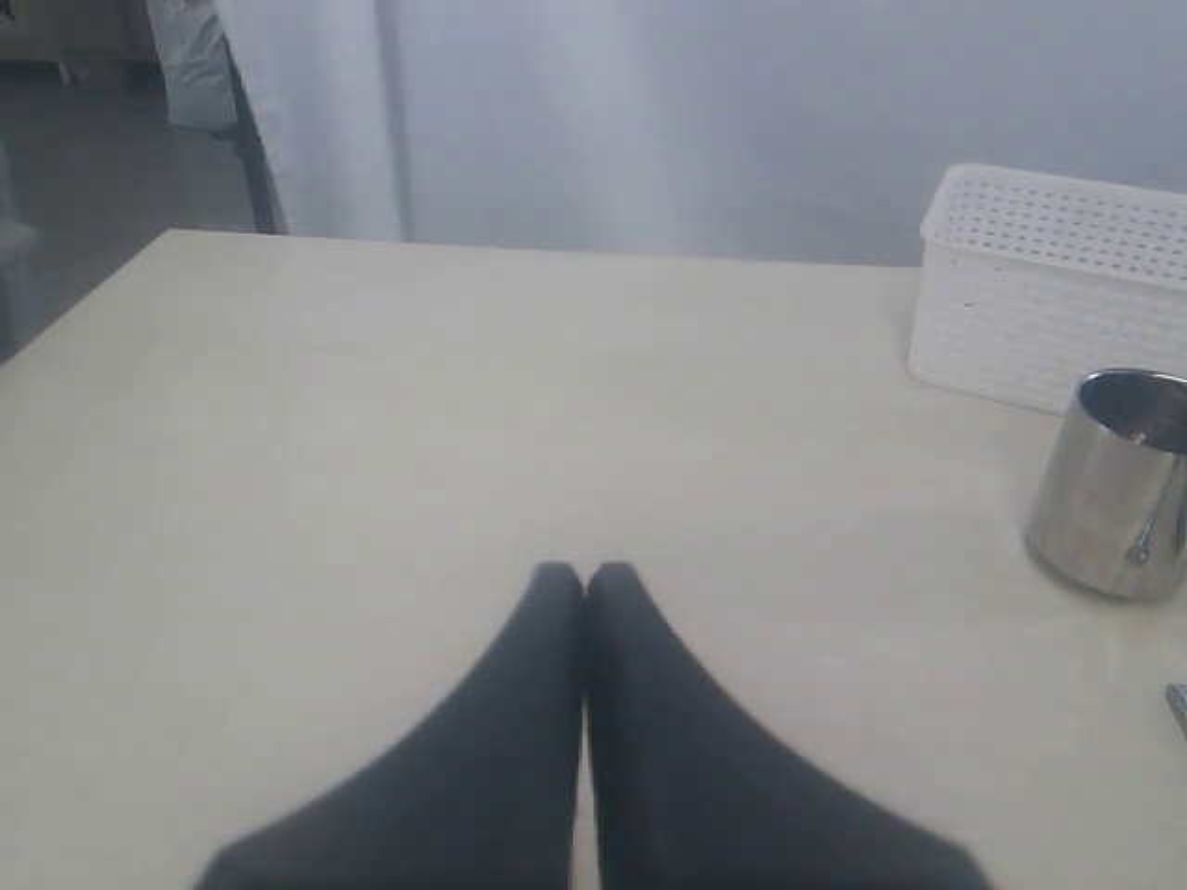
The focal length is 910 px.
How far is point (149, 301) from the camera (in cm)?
62.3
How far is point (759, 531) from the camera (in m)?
0.438
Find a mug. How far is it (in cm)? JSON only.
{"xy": [1113, 483], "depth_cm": 37.2}
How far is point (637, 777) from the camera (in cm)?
6.6
